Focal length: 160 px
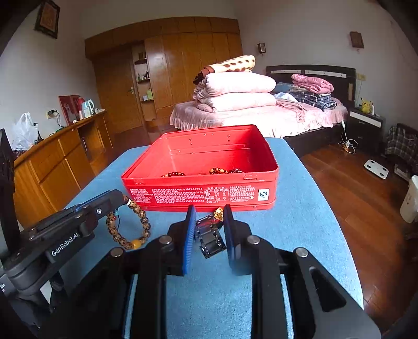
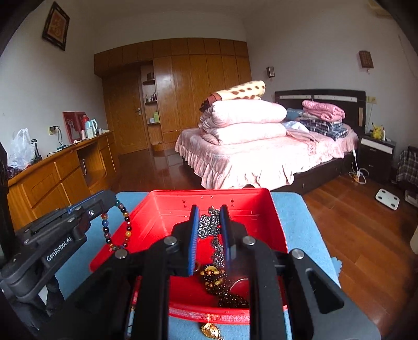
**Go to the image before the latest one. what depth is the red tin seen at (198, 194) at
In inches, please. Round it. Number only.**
9

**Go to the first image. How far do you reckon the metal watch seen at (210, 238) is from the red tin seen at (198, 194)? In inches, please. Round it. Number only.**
5

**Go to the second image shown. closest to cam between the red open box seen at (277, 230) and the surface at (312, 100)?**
red open box seen at (277, 230)

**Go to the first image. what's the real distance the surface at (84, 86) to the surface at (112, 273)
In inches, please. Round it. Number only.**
141

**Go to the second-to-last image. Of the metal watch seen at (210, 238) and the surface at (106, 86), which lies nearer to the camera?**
metal watch seen at (210, 238)

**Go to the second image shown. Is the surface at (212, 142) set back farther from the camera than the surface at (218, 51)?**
no

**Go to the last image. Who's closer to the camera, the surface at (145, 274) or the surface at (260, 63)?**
surface at (145, 274)

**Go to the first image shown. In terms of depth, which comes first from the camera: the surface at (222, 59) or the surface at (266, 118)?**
surface at (266, 118)

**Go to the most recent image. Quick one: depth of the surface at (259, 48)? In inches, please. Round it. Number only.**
107

